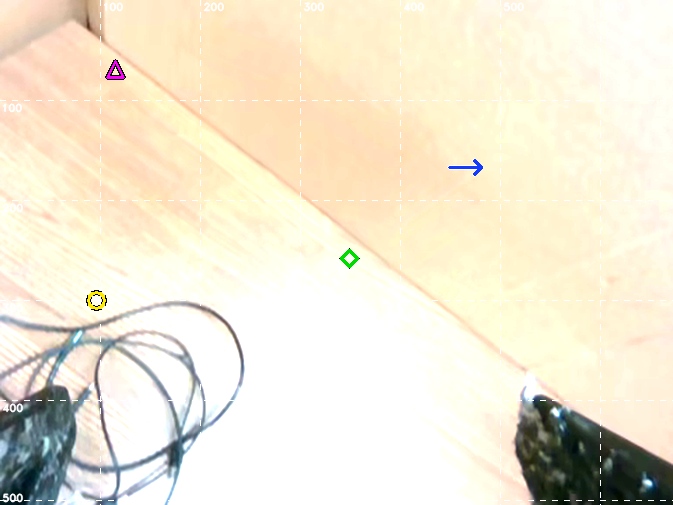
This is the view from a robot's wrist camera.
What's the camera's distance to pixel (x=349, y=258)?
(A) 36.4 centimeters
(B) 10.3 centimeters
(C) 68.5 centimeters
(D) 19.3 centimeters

C

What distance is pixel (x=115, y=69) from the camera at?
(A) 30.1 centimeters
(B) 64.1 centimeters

B

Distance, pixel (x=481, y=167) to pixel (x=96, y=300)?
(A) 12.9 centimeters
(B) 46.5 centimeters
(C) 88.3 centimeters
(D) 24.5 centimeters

B

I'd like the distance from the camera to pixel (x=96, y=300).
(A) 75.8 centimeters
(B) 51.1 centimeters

B

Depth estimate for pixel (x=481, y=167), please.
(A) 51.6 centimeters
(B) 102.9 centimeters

A

